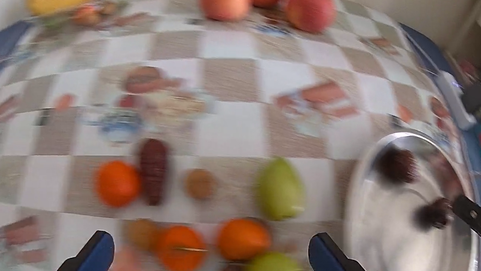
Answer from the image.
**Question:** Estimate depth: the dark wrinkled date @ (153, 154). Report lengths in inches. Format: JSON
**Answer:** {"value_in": 7.3}

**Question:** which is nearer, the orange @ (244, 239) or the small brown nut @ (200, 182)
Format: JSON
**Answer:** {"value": "orange"}

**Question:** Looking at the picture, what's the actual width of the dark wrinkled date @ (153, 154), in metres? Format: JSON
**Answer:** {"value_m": 0.022}

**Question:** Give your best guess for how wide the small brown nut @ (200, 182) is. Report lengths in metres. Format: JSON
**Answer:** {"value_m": 0.025}

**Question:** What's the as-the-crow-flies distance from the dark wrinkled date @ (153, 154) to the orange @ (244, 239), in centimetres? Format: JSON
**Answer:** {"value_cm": 9.7}

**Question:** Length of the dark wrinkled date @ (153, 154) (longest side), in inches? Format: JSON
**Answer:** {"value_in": 2.2}

